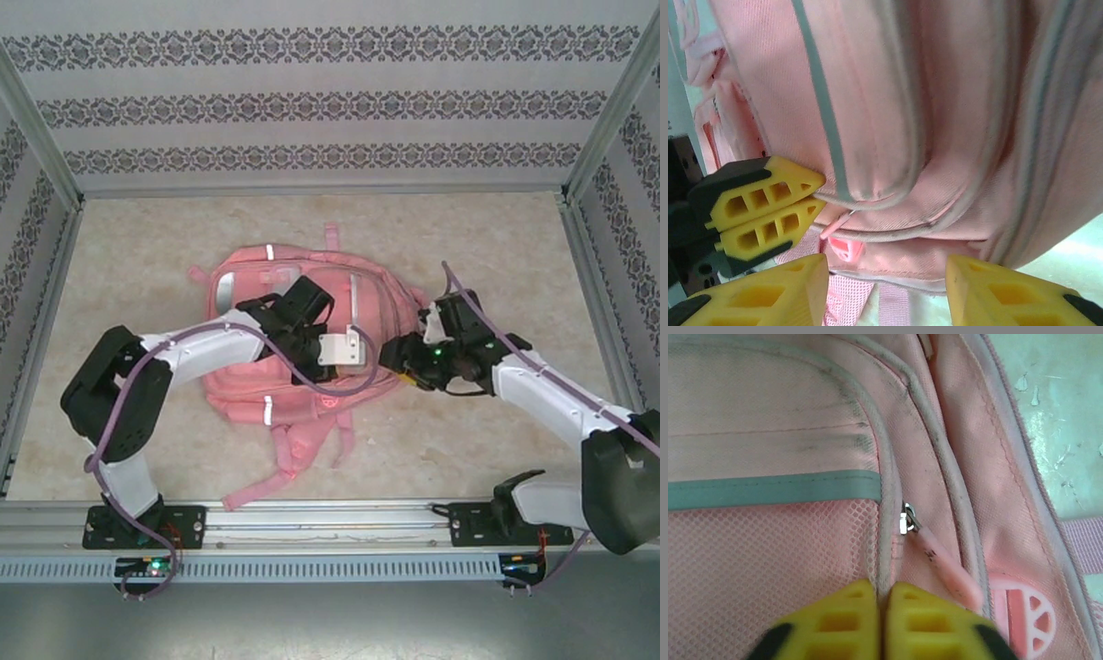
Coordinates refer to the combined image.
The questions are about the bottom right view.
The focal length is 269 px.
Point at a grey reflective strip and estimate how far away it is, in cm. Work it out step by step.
Pixel: (770, 491)
Endpoints: (773, 476), (774, 504)
Apparent size = sqrt((774 - 773)^2 + (504 - 476)^2) = 28 px
True size ≈ 1.0 cm
Distance = focal length * true size / apparent size = 269 * 1.0 / 28 = 9.6 cm
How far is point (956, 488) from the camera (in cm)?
9.6
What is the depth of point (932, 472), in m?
0.098
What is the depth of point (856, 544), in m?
0.090
